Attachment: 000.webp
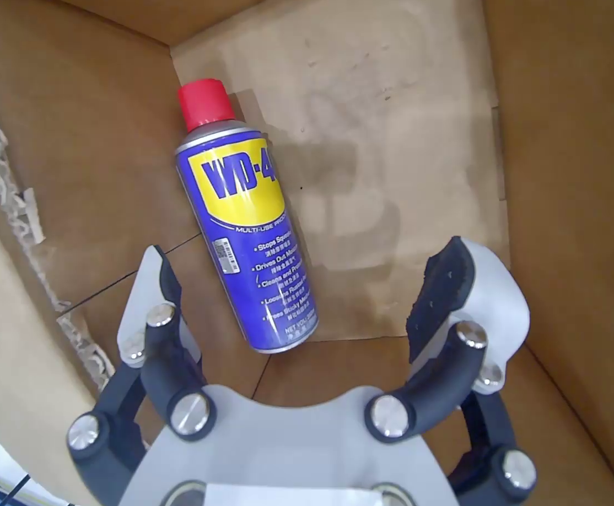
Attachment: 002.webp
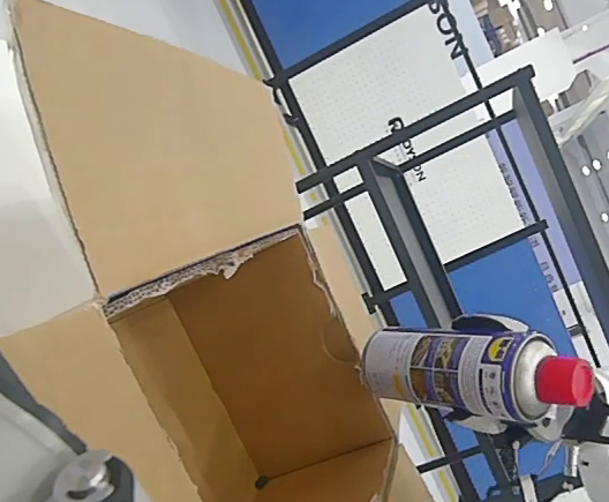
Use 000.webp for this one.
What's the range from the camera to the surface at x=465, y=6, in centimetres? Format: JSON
{"answer_cm": 14.4}
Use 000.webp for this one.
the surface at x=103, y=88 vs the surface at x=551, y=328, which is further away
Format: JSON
{"answer": "surface at x=551, y=328"}
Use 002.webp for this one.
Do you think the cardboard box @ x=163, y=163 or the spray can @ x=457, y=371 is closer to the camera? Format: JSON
{"answer": "cardboard box"}
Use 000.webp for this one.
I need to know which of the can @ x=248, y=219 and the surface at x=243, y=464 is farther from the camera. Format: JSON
{"answer": "can @ x=248, y=219"}
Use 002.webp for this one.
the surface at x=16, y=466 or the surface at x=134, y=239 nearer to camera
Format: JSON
{"answer": "surface at x=16, y=466"}
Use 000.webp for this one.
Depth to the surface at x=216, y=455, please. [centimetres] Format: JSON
{"answer_cm": 5.5}
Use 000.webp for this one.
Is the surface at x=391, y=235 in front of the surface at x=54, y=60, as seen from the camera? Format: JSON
{"answer": false}
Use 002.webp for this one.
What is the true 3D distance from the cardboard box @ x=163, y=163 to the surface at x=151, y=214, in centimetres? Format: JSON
{"answer_cm": 3.3}
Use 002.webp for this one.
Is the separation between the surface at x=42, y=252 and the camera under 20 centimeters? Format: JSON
{"answer": false}
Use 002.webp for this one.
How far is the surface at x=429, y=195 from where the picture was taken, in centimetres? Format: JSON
{"answer_cm": 319.1}
